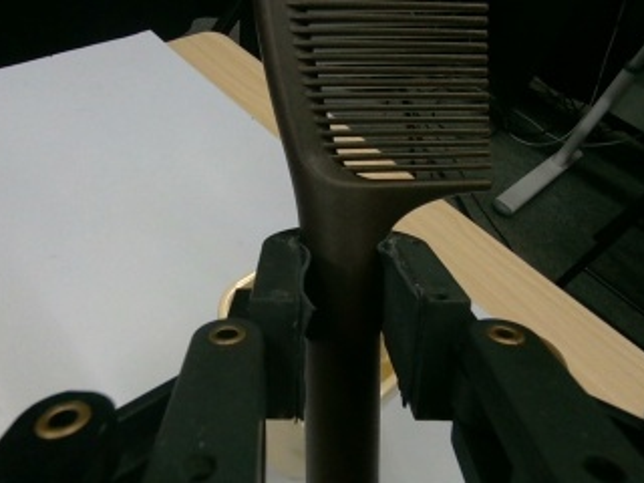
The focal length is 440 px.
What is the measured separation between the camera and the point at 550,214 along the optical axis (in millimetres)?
1392

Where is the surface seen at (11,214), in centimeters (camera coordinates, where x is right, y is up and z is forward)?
(-24.4, 2.1, 33.2)

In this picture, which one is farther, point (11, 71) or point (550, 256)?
point (550, 256)

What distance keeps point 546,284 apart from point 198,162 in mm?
337

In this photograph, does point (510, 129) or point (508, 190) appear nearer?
point (508, 190)

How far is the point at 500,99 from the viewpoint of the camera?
61.72 inches

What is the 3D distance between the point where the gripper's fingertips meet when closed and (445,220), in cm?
33.8

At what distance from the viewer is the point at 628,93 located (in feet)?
4.23

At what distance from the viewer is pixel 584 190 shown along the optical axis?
1492 mm

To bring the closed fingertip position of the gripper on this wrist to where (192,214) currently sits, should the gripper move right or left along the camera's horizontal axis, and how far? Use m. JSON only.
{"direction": "left", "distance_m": 0.113}

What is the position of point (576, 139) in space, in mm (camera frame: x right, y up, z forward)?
(824, 329, 1442)

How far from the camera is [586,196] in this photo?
147.5 cm

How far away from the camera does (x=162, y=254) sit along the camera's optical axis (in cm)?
33.3

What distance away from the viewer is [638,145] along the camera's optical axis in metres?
1.60

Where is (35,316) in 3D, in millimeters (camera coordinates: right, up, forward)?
(-194, -51, 286)

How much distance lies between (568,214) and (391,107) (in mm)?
1528

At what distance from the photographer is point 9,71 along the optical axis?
0.43 metres

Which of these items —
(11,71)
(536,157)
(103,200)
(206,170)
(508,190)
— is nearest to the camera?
(103,200)

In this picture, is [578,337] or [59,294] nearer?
[59,294]

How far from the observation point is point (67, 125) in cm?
40.1

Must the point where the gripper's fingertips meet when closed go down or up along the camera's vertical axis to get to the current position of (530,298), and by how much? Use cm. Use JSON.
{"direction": "down", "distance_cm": 4.4}

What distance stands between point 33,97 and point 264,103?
0.23 m

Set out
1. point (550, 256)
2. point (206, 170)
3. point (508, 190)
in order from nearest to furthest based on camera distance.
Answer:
point (206, 170) → point (550, 256) → point (508, 190)

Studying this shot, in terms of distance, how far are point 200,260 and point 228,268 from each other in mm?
23

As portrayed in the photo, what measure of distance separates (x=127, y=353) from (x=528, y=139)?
5.414 ft

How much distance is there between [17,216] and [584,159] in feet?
5.74

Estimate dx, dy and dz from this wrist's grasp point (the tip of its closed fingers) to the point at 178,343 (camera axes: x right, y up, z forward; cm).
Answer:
(-10.2, -6.3, 18.0)
